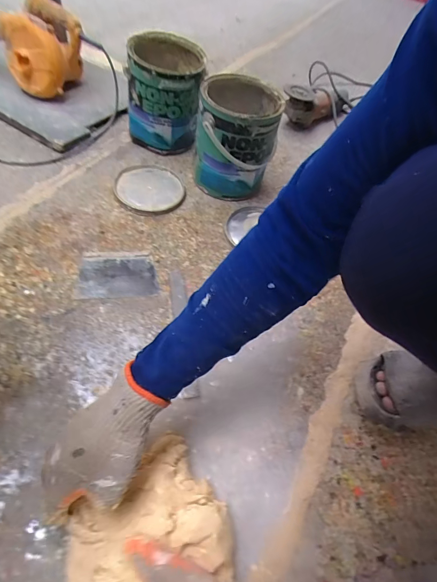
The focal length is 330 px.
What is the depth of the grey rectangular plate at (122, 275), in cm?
58.9
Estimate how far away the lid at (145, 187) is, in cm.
72.1
